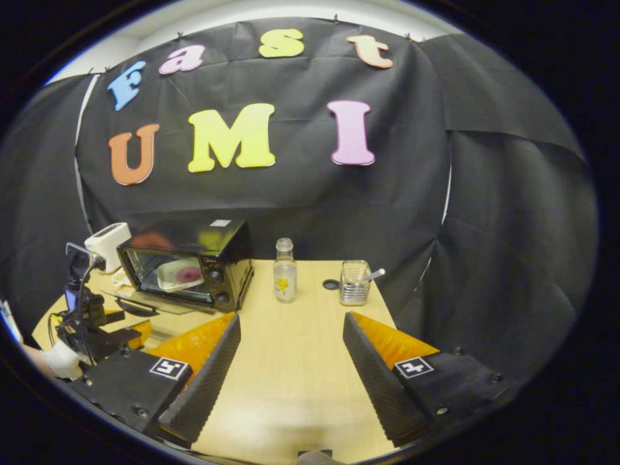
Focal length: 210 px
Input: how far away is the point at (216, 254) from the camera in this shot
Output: 0.401 m, roughly.
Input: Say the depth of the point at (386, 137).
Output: It's about 0.710 m away.
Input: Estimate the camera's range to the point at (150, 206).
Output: Looks like 0.736 m.
